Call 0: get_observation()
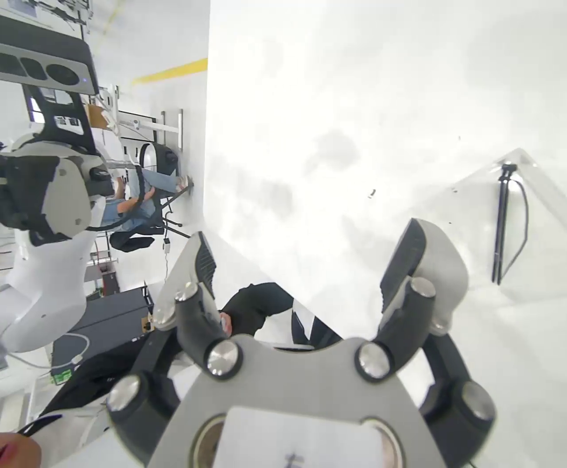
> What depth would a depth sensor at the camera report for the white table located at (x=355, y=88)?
233 mm
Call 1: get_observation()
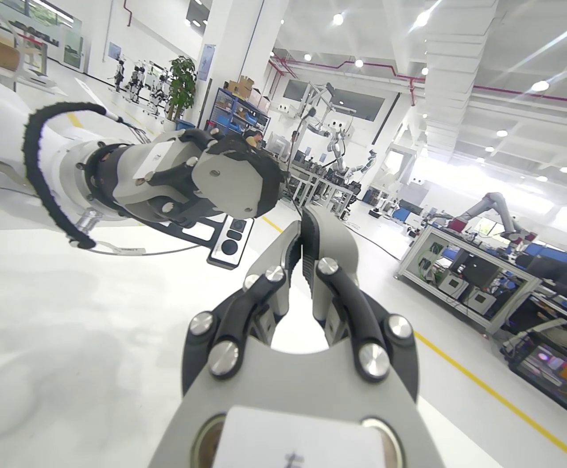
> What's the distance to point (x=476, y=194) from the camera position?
5336 mm
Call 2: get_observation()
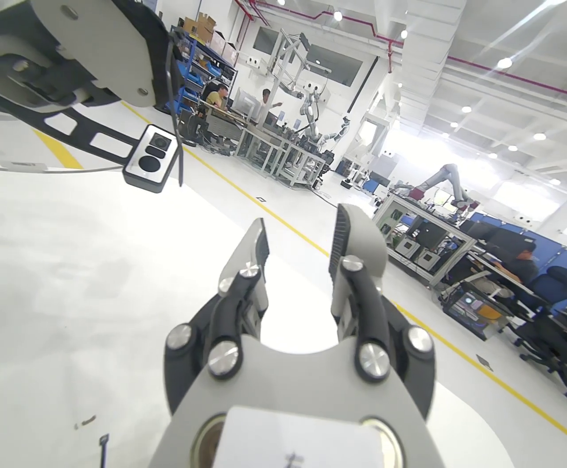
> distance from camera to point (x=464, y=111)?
5076 mm
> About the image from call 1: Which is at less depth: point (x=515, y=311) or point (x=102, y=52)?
Point (x=515, y=311)
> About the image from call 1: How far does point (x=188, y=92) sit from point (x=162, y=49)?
2198 mm
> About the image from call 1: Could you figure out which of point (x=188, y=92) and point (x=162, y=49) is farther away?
Point (x=162, y=49)
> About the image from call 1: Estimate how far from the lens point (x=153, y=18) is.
5037 mm
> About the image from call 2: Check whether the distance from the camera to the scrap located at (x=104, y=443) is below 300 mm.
Yes
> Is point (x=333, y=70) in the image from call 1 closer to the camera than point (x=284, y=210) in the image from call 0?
No
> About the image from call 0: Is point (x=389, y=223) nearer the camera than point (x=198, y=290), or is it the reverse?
Point (x=198, y=290)
